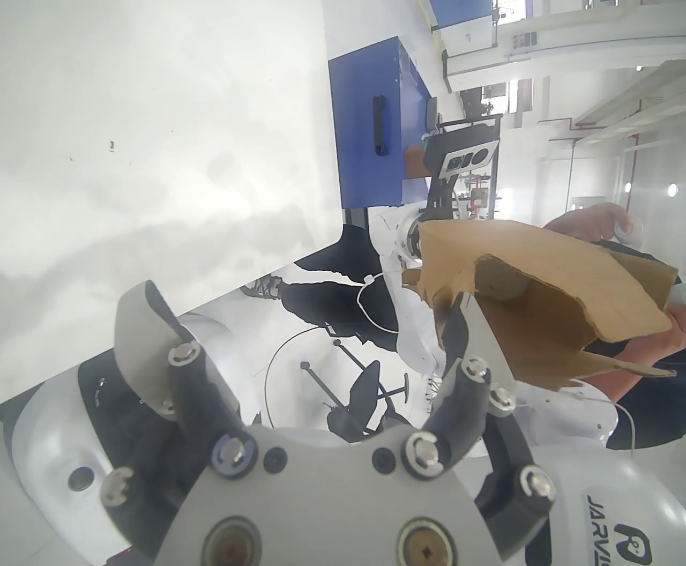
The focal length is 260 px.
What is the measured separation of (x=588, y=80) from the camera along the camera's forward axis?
4.487m

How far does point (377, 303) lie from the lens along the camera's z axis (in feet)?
2.883

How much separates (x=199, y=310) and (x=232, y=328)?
0.222 m

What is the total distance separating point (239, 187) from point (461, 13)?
18.449 feet

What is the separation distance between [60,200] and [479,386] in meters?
0.360

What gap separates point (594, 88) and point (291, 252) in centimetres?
770.8

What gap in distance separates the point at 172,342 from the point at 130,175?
0.303 meters

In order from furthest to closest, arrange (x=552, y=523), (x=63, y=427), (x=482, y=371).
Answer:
(x=63, y=427), (x=552, y=523), (x=482, y=371)

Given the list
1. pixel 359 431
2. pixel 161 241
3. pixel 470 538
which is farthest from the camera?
pixel 359 431

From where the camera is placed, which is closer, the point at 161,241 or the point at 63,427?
the point at 161,241

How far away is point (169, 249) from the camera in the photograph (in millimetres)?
323

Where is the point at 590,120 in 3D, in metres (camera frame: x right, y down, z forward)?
(5.474, -3.448, 4.920)

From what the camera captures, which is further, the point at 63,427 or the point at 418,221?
the point at 63,427

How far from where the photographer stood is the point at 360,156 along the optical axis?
27.21 inches

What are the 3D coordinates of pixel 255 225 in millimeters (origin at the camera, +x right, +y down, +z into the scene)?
(-136, -101, 448)

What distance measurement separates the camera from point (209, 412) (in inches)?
2.47

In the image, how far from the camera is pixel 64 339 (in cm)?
23.7

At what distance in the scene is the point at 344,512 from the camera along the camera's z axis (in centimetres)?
4.8

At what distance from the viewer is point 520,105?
5309 millimetres

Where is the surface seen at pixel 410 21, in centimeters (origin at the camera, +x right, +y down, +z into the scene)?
(106.5, -359.3, 327.4)

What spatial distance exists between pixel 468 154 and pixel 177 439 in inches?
12.06

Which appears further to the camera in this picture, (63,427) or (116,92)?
(63,427)

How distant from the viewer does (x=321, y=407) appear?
202.2 centimetres
